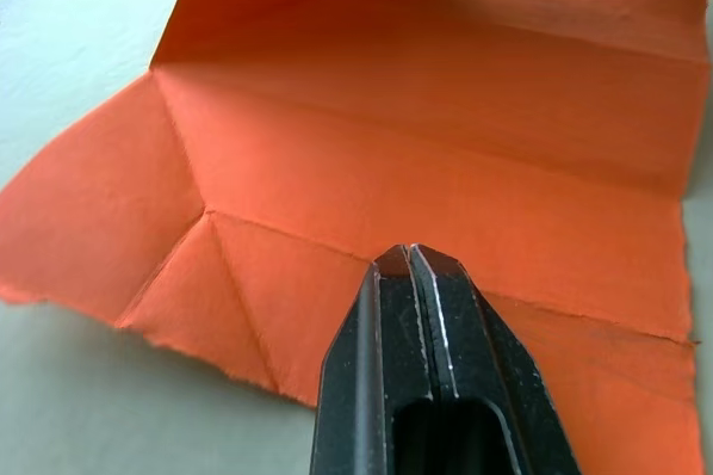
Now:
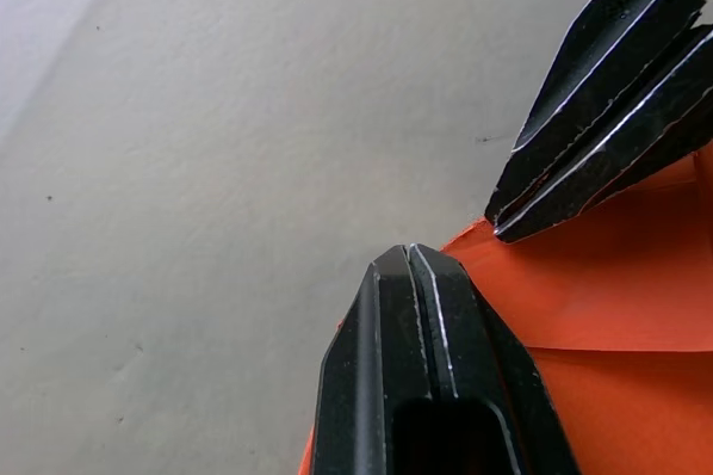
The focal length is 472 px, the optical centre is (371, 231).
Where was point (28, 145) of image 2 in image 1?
out of view
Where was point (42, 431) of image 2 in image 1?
out of view
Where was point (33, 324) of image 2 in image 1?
out of view
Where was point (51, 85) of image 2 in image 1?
out of view
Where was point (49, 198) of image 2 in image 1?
out of view
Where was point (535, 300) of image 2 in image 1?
hidden
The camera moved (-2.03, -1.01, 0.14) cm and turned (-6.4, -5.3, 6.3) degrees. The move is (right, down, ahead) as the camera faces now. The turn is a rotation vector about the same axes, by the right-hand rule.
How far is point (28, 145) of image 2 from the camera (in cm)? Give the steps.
Match in image 1: out of view, so can't triangulate
Depth ≈ 13.8 cm
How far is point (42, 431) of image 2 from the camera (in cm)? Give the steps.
Match in image 1: out of view, so can't triangulate
Depth ≈ 10.1 cm
